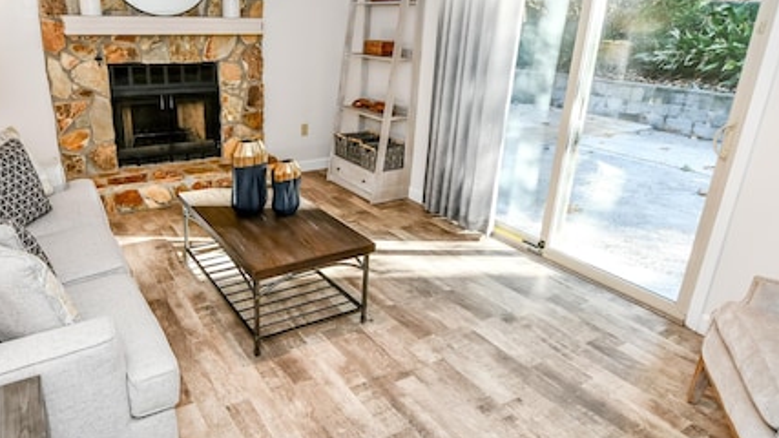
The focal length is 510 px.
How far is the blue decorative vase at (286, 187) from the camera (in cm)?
267.8
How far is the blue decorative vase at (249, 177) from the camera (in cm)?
266.6
